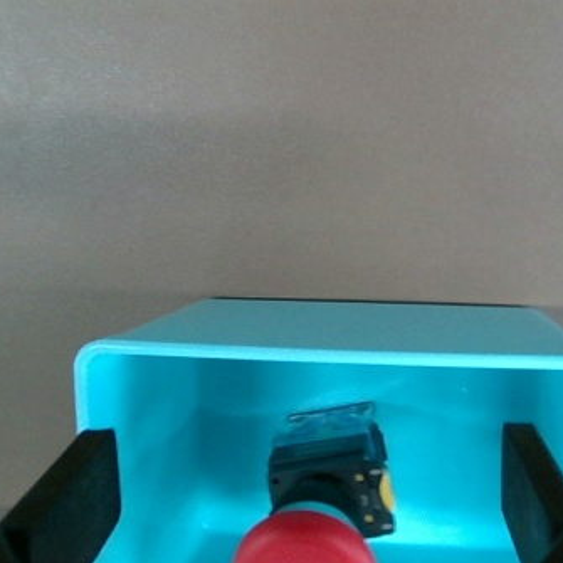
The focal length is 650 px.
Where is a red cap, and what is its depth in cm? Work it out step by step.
Pixel: (303, 558)
Opposite edges: (237, 550), (370, 550)
Span in the image = 370 - 237 = 133 px
True span ~ 3.3 cm
Depth = focal length * true span / span in the image = 650 * 3.3 / 133 = 16.1 cm
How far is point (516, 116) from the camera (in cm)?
22.3
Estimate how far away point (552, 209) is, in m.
0.226
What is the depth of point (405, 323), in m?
0.201
